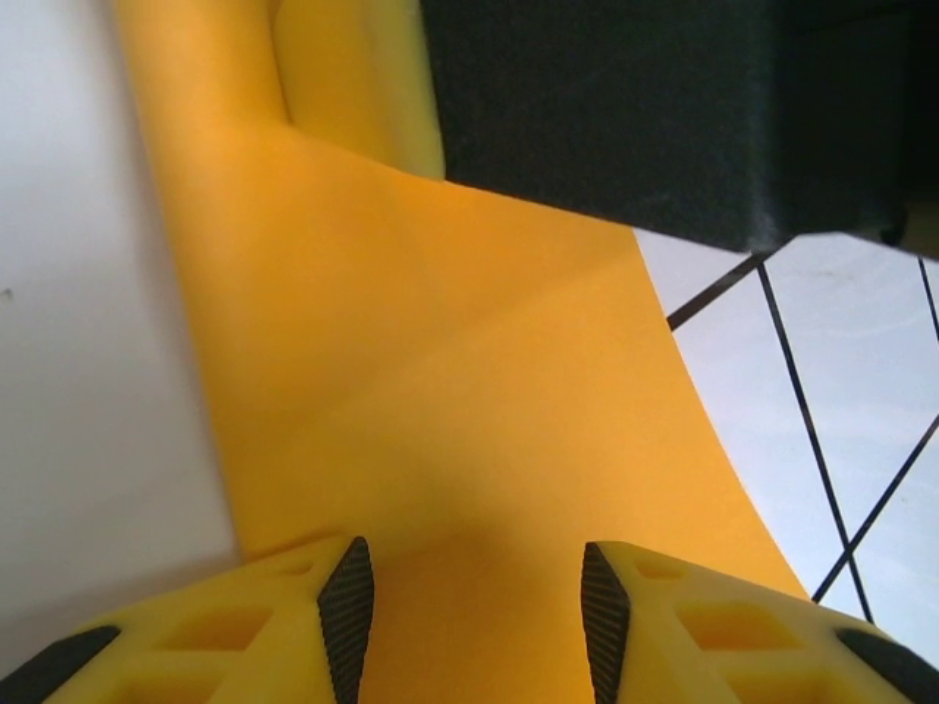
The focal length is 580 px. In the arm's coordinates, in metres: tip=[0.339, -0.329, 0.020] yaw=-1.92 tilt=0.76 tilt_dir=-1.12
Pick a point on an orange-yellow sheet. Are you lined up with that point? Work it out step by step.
Orange-yellow sheet: at (445, 377)
Where the gripper would land, going straight down: (437, 549)
Offset right in the image ~ 0.002 m
Offset up in the image ~ 0.030 m
Image right, in the arm's axes = (cos(yaw), sin(yaw)) = (cos(-1.92), sin(-1.92)) = (-0.342, -0.940)
Image up, in the arm's axes = (-sin(yaw), cos(yaw)) = (0.940, -0.342)
Move = offset right * image right + offset up * image up = 0.002 * (-0.342, -0.940) + 0.030 * (0.940, -0.342) = (0.028, -0.012) m
New position = tip + move = (0.339, -0.329) + (0.028, -0.012) = (0.367, -0.341) m
Length of the move = sqrt(0.028**2 + (-0.012)**2) = 0.030 m
Lined up (within 0.02 m)? 0.030 >= 0.02, so no
